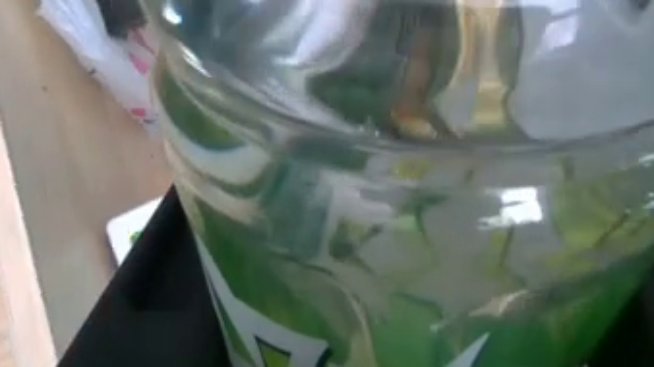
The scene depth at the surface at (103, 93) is 18.3 inches.
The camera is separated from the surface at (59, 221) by 12.2 inches.
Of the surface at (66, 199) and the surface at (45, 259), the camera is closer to the surface at (45, 259).
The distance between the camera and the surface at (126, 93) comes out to 19.0 inches.
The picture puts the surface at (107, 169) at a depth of 15.7 inches.
